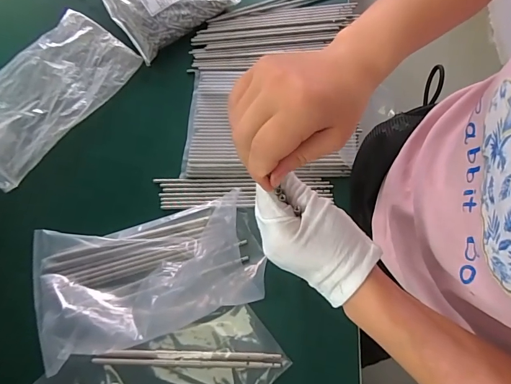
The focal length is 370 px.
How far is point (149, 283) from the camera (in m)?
0.47
